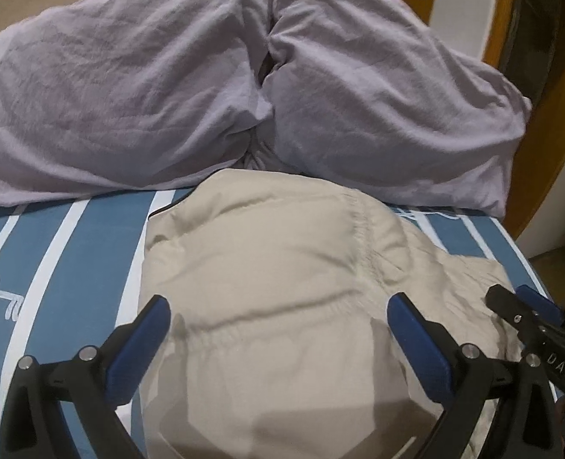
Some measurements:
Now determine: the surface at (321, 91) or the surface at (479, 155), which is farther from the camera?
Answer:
the surface at (479, 155)
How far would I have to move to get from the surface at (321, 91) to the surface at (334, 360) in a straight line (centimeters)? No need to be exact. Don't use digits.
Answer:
thirty centimetres
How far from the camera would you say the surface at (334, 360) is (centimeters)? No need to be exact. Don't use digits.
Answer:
nine centimetres
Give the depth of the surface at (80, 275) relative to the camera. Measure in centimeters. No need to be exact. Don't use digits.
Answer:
twenty-two centimetres
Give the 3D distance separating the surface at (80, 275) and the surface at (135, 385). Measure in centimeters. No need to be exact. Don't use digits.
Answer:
twenty-three centimetres
